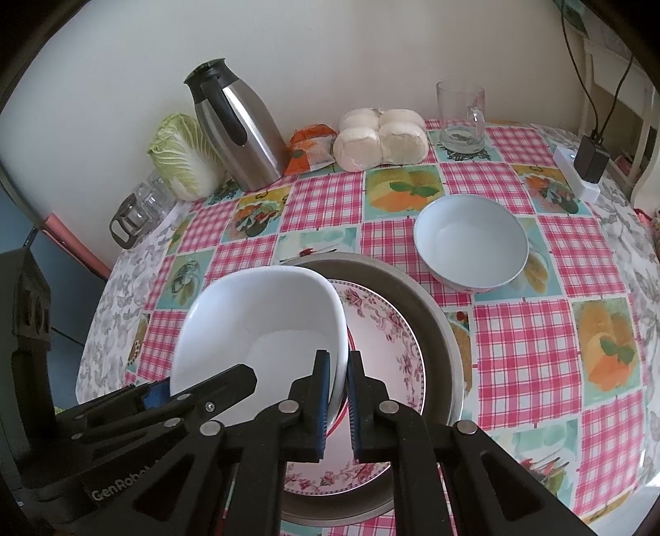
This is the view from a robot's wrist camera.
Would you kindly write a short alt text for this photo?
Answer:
A robot gripper holds a white bowl above a table with a pink checked, fruit-patterned cloth.
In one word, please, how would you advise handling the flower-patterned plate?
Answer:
Gently
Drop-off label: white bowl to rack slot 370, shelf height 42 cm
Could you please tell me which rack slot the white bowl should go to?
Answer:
The white bowl should go to rack slot 370.
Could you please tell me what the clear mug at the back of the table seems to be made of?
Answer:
Clear glass
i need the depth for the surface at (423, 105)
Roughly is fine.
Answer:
Roughly 0.42 m from the viewpoint.
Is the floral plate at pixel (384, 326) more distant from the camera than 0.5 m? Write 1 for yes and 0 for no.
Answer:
0
